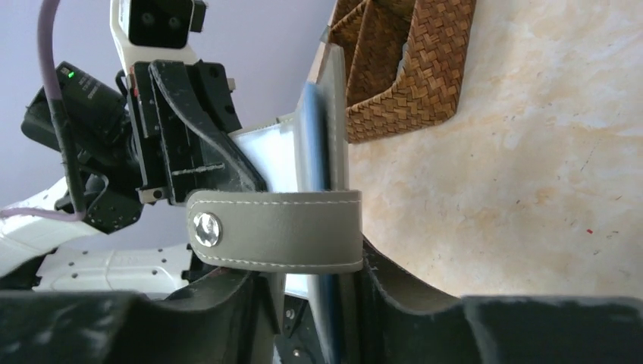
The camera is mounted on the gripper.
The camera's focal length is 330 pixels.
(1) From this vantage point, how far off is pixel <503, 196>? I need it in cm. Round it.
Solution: Estimated at 26 centimeters.
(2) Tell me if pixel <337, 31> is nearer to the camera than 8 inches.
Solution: no
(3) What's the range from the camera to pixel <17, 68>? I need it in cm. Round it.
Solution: 58 centimeters or so.
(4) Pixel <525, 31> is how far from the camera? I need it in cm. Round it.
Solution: About 29 centimeters.
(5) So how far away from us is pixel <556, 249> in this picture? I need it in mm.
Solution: That's 217 millimeters.
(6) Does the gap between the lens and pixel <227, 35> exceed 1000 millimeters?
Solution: no
